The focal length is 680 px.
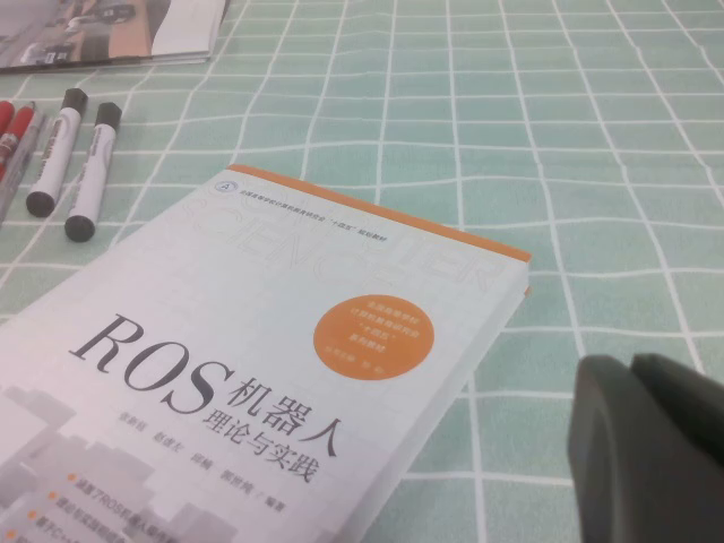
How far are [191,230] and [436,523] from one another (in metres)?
0.20

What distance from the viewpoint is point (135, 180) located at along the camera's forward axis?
1.450 feet

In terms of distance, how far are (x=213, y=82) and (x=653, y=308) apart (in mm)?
378

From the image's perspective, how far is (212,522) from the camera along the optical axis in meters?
0.23

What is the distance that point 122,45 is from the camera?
0.59 meters

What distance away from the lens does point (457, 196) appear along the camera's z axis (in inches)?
15.93

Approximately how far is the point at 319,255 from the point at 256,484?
13.3 cm

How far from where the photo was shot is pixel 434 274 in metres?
0.33

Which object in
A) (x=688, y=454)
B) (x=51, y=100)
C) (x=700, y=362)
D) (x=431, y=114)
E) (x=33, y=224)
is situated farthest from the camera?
(x=51, y=100)

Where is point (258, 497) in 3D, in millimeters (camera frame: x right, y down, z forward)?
(-33, 77, 241)

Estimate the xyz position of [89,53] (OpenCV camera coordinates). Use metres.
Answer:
(-0.223, -0.191, 0.584)

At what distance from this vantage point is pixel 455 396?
11.33 inches

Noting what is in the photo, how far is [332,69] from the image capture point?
1.820ft

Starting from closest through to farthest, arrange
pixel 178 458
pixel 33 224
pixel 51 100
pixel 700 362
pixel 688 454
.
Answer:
pixel 688 454 → pixel 178 458 → pixel 700 362 → pixel 33 224 → pixel 51 100

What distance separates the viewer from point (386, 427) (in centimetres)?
26.1

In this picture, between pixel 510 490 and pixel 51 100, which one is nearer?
pixel 510 490

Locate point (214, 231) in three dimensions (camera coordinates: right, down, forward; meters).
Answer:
(-0.074, -0.026, 0.366)

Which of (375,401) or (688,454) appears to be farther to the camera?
(375,401)

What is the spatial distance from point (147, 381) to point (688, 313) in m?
0.24

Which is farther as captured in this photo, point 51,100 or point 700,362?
point 51,100

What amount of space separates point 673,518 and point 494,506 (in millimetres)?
194

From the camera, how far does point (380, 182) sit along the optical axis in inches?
16.53

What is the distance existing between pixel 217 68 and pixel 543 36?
275mm
